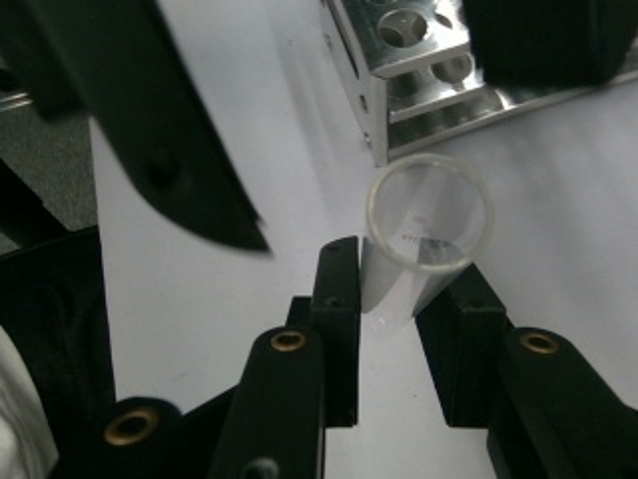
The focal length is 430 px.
**Question:** Quick one: depth of point (x=256, y=320)?
**Answer:** About 8.2 in.

**Question:** 4 in: is point (x=505, y=38) farther than that from the camera?
**Answer:** No.

**Question:** Given 20 in, is point (x=543, y=116) nearer the camera than that?
**Answer:** Yes.

**Question:** Now determine: point (x=78, y=352) or point (x=455, y=370), which is farther from the camera?
**Answer:** Point (x=78, y=352).

**Question:** Range to point (x=365, y=344)?
**Answer:** About 7.8 in.

